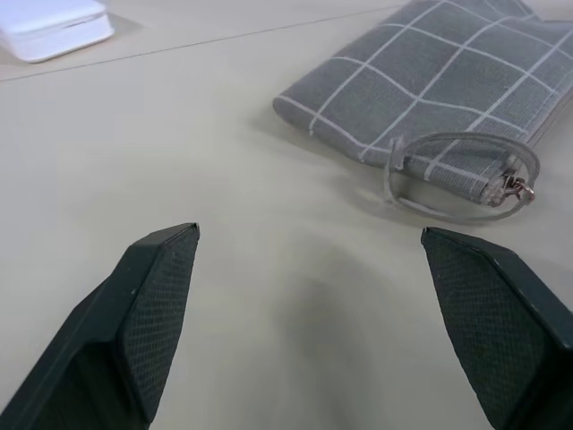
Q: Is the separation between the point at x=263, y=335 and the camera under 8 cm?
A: nope
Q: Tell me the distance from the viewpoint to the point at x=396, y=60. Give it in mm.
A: around 200 mm
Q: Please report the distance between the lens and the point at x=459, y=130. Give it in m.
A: around 0.162 m
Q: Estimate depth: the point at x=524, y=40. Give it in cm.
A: around 20.5 cm
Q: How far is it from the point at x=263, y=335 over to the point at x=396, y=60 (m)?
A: around 0.170 m
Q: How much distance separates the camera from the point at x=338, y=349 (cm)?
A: around 10.7 cm
